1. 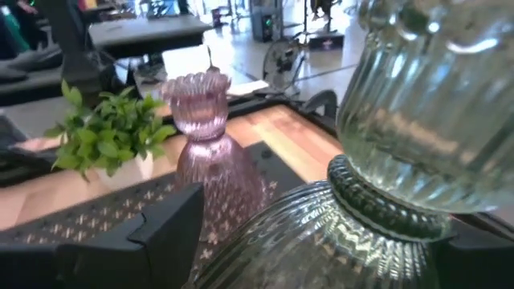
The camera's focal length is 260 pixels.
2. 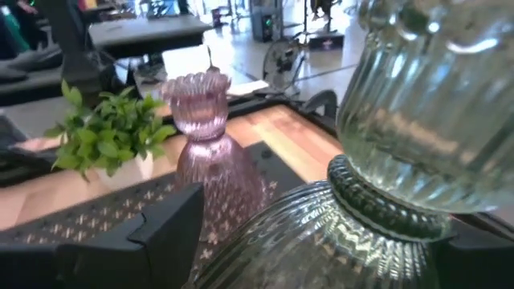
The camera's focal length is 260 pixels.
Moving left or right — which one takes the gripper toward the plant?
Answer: left
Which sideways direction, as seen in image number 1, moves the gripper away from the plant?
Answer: right
